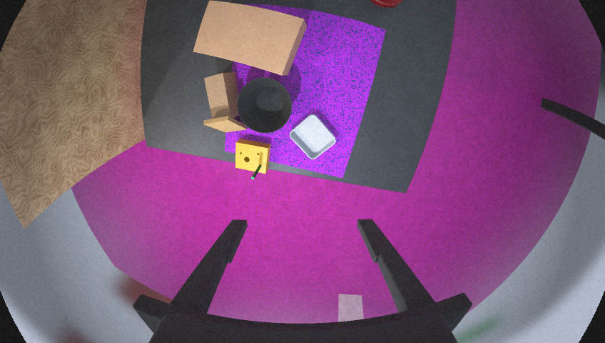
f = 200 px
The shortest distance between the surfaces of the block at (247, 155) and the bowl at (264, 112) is 5.1 cm.
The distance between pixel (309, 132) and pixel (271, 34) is 23.3 cm.
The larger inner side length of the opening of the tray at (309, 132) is 8.2 cm.
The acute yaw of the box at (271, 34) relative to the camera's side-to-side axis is 21°.
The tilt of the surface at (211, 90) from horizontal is 0°.
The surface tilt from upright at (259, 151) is 88°.
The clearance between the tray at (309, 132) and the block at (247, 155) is 5.7 cm.
